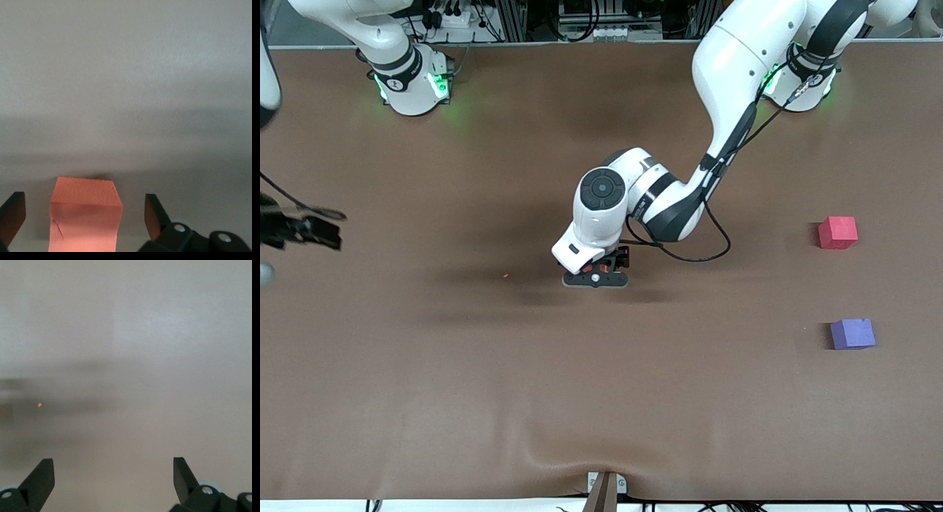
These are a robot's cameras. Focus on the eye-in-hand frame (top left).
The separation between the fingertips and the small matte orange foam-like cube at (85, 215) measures 0.010 meters.
